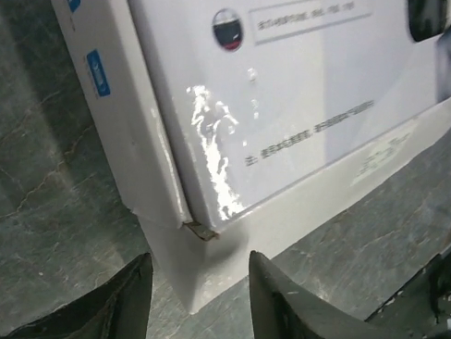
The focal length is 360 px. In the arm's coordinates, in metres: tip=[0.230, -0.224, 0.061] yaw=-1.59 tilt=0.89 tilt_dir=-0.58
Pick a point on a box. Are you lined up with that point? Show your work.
Box: at (250, 114)
Spot straight below the gripper: (199, 262)
Offset right in the picture ≈ 0.015 m
Offset up in the picture ≈ 0.059 m
Picture right, in the arm's axes = (cos(yaw), sin(yaw)) = (cos(-1.59), sin(-1.59)) = (-0.019, -1.000)
Picture up, in the arm's axes = (-sin(yaw), cos(yaw)) = (1.000, -0.019)
Move = offset right × picture right + offset up × picture up = 0.015 × (-0.019, -1.000) + 0.059 × (1.000, -0.019) = (0.059, -0.016) m
Goal = tip + move = (0.230, -0.224) + (0.059, -0.016) = (0.289, -0.240) m
Distance to move = √(0.059² + (-0.016)²) = 0.061 m
Lined up (within 0.02 m)? 0.061 ≥ 0.02, so no
